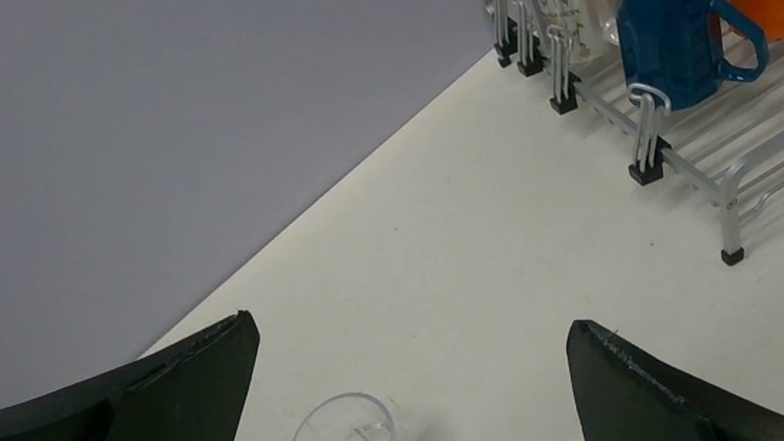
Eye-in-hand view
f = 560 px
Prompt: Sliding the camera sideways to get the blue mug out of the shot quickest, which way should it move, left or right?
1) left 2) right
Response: 1

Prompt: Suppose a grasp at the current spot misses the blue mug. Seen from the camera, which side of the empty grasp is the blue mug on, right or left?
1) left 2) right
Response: 2

